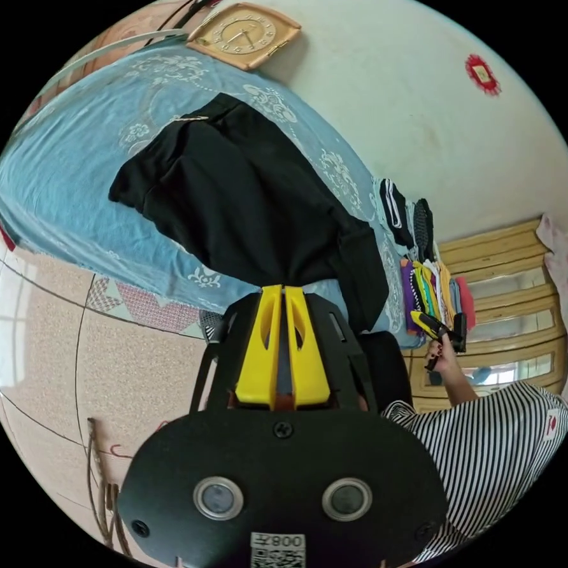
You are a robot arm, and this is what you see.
deeper of pixel (168, 205) and pixel (385, 216)	Pixel (385, 216)
nearer item, pixel (156, 316) vs pixel (149, 253)	Pixel (149, 253)
camera depth of pixel (273, 221)	36.0 cm
Distance (pixel (168, 205), pixel (385, 216))	117.4 cm
point-to-point distance pixel (158, 351)–pixel (156, 316)	17.9 cm
direct distance pixel (149, 253)–pixel (273, 221)	24.7 cm
depth of pixel (158, 351)	71.4 cm
depth reading for pixel (173, 406)	68.3 cm
